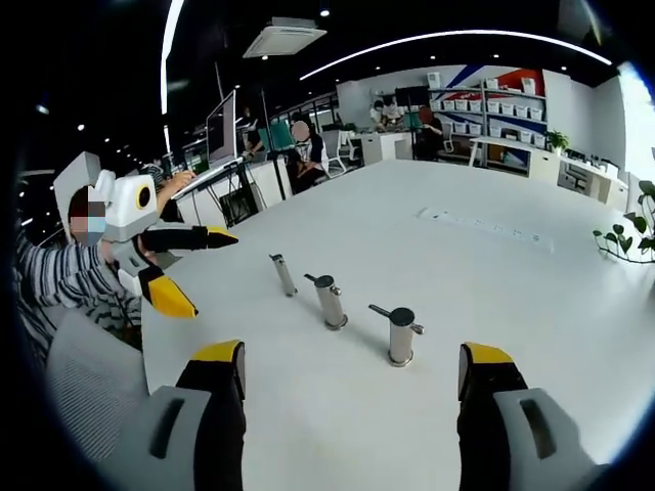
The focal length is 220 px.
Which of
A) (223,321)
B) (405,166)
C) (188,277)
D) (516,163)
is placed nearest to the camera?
(223,321)

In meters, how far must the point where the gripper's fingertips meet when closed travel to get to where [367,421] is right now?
0.085

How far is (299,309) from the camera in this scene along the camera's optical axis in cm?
26.9

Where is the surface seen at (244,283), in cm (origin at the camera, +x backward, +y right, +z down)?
(-33.6, -16.3, 5.6)

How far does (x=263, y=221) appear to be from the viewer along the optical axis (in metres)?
0.564

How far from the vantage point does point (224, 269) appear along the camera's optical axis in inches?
15.17

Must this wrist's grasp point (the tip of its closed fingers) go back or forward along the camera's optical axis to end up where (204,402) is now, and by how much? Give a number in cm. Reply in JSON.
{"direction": "back", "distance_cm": 7.4}

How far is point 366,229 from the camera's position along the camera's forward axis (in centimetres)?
42.4

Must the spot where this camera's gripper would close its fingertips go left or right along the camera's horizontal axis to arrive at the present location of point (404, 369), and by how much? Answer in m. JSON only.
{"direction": "right", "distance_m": 0.056}

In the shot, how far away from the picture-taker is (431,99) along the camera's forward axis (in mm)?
3959

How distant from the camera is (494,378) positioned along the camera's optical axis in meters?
0.061

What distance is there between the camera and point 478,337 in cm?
18.3

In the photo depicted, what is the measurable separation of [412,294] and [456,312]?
6.2 centimetres

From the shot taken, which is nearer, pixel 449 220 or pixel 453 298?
pixel 453 298

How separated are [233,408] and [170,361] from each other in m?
0.255

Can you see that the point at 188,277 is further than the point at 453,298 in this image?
Yes

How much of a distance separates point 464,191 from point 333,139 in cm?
234.0

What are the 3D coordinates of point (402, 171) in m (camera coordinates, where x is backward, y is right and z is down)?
(-0.809, 0.248, -0.320)

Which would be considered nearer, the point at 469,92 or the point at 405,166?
the point at 405,166

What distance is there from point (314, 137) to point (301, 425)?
8.351 ft

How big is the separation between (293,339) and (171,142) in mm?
5319

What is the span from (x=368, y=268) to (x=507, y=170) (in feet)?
15.993

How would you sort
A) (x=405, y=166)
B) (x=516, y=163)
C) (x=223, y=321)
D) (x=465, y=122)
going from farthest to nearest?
(x=465, y=122) → (x=516, y=163) → (x=405, y=166) → (x=223, y=321)

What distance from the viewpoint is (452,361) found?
0.557ft

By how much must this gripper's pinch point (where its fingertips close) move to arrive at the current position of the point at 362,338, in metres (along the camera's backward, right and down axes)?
(-0.093, 0.019, 0.032)

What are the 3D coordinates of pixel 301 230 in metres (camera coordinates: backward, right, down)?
(-0.471, -0.088, -0.044)

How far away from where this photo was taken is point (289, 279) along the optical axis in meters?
0.281
